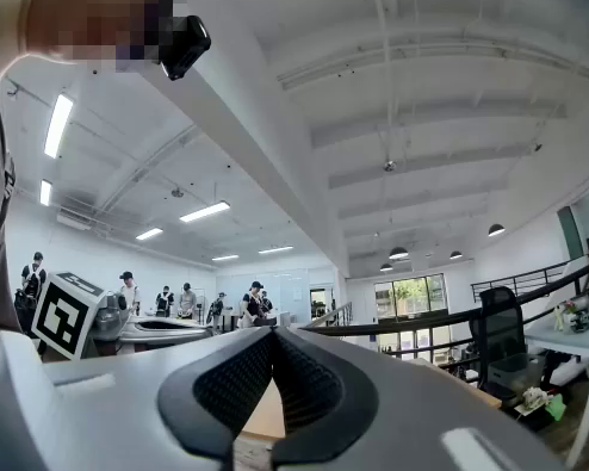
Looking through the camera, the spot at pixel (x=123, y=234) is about 4.29 m away.
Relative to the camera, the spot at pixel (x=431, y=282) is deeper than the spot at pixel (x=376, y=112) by 4.31 m.
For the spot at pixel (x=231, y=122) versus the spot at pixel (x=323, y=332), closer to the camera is the spot at pixel (x=231, y=122).
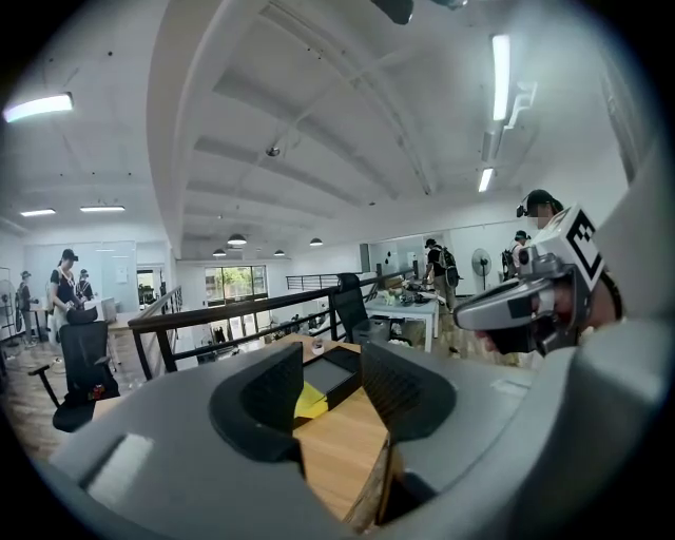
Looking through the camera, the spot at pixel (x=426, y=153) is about 2.83 m away.
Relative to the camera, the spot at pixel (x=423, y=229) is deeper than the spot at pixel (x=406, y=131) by 3.09 m.
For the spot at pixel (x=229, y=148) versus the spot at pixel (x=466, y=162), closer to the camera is the spot at pixel (x=229, y=148).
